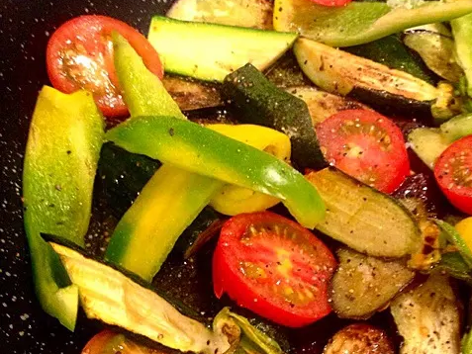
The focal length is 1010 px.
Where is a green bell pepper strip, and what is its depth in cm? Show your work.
Pixel: (58, 190)
Edges: (52, 316), (64, 93)
Apparent span = √((64 − 52)² + (316 − 93)²) = 223 px
Actual span ≈ 8.2 cm
Distance = focal length × actual span ÷ apparent span = 1010 × 8.2 ÷ 223 = 37.1 cm
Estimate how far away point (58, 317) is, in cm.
33.9
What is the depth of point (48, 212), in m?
0.36
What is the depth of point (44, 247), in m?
0.35
